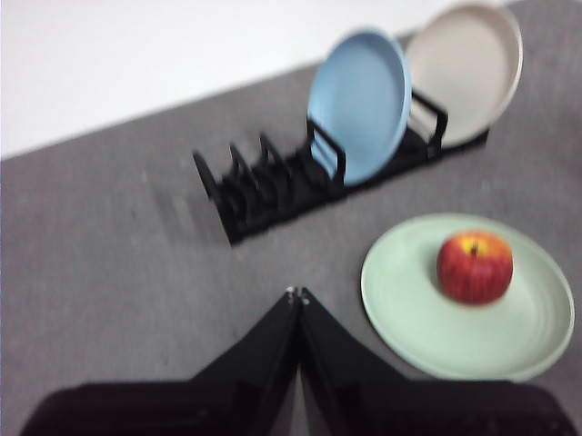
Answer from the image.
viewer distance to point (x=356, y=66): 56.5 cm
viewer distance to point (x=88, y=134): 76.7 cm
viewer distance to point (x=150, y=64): 75.4 cm
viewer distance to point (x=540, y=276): 43.2 cm
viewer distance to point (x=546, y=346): 38.1 cm
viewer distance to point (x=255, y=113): 75.6 cm
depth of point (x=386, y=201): 55.7 cm
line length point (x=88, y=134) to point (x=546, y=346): 77.5 cm
